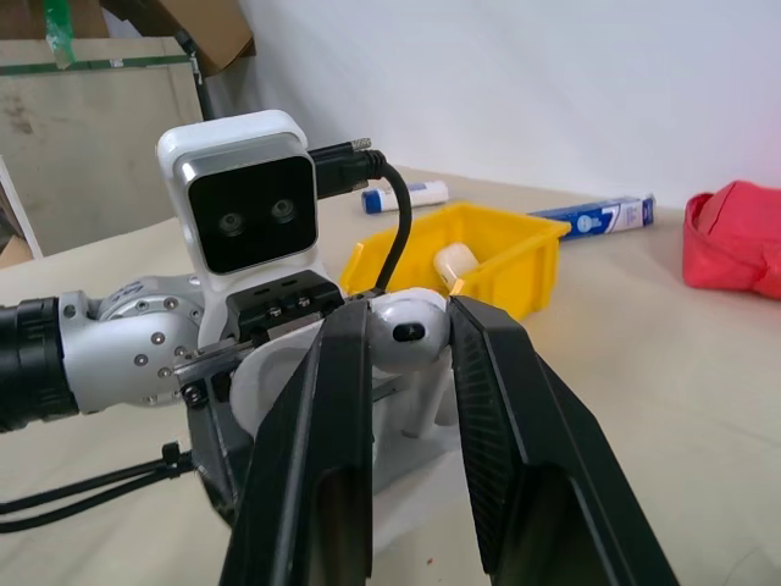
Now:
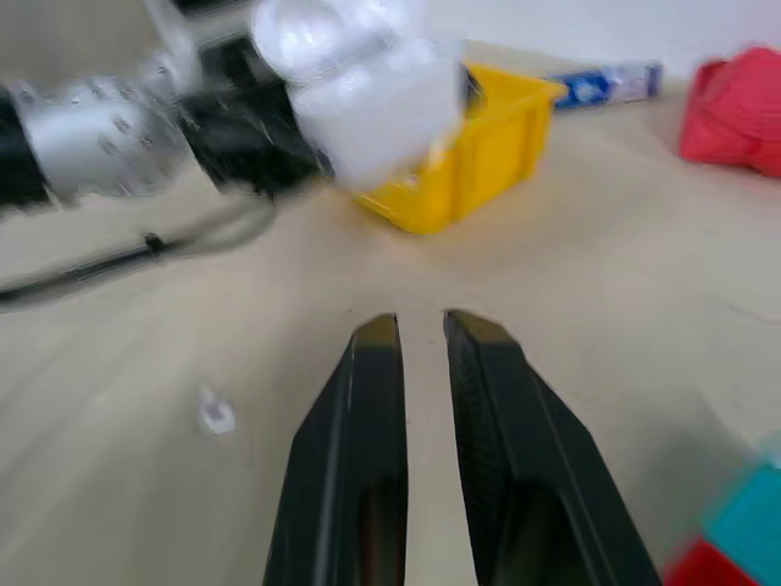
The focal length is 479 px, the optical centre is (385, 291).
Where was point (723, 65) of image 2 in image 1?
[709, 198]
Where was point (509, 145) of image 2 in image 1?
[522, 281]
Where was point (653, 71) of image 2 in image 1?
[646, 202]
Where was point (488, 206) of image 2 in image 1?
hidden
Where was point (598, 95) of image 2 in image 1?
[597, 226]
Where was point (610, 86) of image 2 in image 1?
[608, 217]
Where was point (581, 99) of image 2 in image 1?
[582, 230]
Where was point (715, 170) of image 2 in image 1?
[723, 295]
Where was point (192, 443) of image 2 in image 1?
out of view
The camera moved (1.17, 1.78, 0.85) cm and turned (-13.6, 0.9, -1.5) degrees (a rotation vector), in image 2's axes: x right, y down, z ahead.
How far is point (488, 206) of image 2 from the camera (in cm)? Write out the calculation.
Match in image 1: hidden, so can't triangulate
Depth by eye: about 41.6 cm
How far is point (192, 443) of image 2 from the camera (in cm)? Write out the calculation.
Match in image 1: out of view, so can't triangulate
Depth by eye: about 25.2 cm
